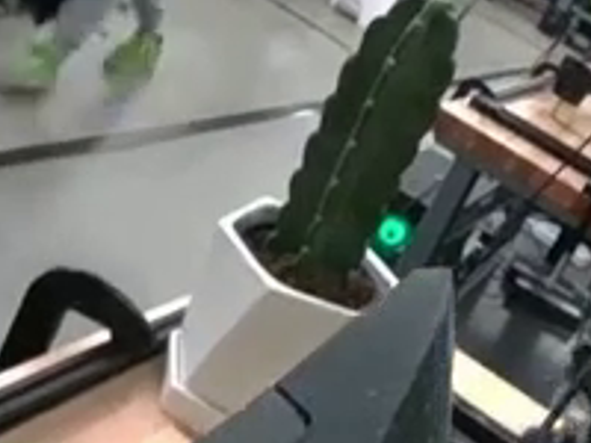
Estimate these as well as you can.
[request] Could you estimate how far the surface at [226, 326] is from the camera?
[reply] Approximately 69.4 cm.
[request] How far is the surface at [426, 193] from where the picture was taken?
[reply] Approximately 246.2 cm.
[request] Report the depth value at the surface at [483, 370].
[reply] Approximately 96.4 cm.
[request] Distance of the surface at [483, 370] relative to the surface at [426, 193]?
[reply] Approximately 152.3 cm.
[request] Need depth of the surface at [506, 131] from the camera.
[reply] Approximately 197.6 cm.
